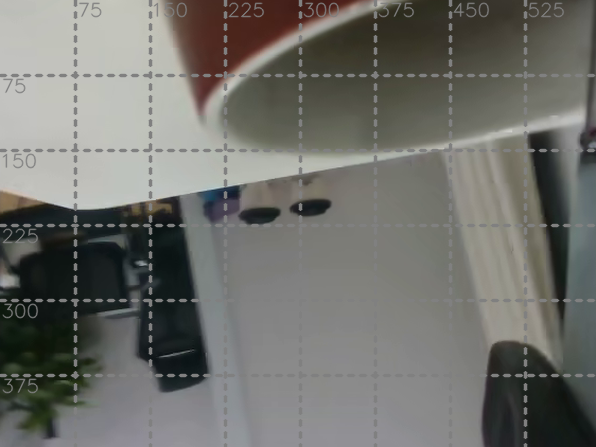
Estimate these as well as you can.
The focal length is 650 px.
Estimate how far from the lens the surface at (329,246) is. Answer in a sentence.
The distance from the camera to the surface at (329,246) is 5.2 feet.
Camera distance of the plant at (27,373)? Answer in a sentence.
The distance between the lens and the plant at (27,373) is 17.2 feet.
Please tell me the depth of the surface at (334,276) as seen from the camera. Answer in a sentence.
Along the camera's viewing axis, the surface at (334,276) is 5.2 feet out.
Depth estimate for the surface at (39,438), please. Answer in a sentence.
In this image, the depth of the surface at (39,438) is roughly 17.2 feet.
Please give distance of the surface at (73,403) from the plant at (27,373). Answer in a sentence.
Measured point to point, the surface at (73,403) and the plant at (27,373) are 1.5 feet apart.
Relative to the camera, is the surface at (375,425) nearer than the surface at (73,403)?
Yes
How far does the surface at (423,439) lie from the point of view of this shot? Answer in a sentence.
In this image, the depth of the surface at (423,439) is roughly 5.2 feet.
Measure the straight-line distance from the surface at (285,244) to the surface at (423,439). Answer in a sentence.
The direct distance between the surface at (285,244) and the surface at (423,439) works out to 1.9 feet.
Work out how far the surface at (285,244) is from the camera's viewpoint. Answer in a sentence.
The distance between the lens and the surface at (285,244) is 5.3 feet.
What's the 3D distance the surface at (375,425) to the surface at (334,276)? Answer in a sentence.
The segment joining the surface at (375,425) and the surface at (334,276) has a length of 1.3 feet.
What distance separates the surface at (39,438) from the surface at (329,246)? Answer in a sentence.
Measured point to point, the surface at (39,438) and the surface at (329,246) are 14.9 feet apart.
